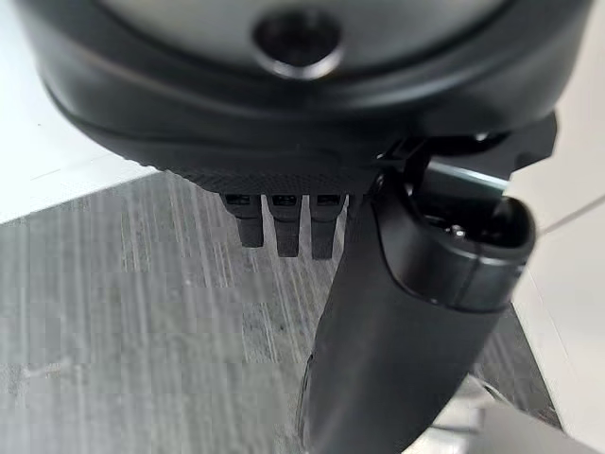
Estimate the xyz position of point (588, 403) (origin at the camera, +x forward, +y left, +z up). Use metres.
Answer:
(0.416, -0.401, -0.241)

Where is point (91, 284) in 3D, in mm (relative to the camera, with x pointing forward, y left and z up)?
(632, 493, -99)

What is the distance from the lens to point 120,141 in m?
0.059

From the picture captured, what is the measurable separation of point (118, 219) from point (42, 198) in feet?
0.736

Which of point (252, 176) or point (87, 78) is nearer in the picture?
point (87, 78)

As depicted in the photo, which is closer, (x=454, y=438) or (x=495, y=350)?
(x=454, y=438)

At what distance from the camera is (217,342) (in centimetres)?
58.5

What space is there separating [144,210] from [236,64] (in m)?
0.739

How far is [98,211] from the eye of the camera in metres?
0.682

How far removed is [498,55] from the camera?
43 mm

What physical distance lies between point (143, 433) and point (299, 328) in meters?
0.361

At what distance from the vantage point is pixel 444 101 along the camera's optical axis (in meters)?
0.049

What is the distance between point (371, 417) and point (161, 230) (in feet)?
2.256

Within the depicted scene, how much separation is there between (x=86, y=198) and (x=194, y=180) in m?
0.803

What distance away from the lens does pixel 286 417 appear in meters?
0.556

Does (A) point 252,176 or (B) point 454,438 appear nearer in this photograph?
(A) point 252,176

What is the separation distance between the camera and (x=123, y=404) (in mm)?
568

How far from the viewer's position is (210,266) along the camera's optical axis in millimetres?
625

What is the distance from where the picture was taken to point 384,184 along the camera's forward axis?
2.58 inches

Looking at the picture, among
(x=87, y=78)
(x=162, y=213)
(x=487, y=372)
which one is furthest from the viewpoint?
(x=162, y=213)

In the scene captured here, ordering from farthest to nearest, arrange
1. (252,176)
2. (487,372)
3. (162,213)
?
(162,213), (487,372), (252,176)

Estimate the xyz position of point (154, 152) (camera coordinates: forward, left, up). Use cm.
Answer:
(6.1, 3.4, 1.8)

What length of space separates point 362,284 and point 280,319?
54.7 centimetres
